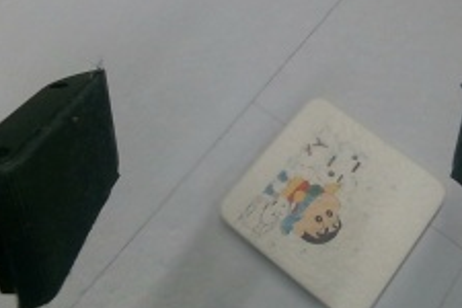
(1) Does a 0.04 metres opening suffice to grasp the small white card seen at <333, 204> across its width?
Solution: no
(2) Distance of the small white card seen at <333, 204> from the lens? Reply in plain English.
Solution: That's 0.147 metres.
